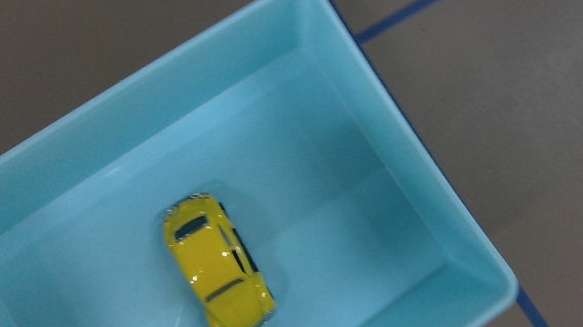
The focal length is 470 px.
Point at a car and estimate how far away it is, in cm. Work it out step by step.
Position in the image: (220, 270)
Edge pixels: (188, 280), (246, 249)
Size in pixels = sqrt((246 - 188)^2 + (280 - 249)^2) = 66 px
Real size ≈ 4.6 cm
Distance = focal length * real size / size in pixels = 470 * 4.6 / 66 = 32.8 cm
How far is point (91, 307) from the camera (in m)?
0.364
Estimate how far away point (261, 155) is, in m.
0.384
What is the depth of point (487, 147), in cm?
39.8
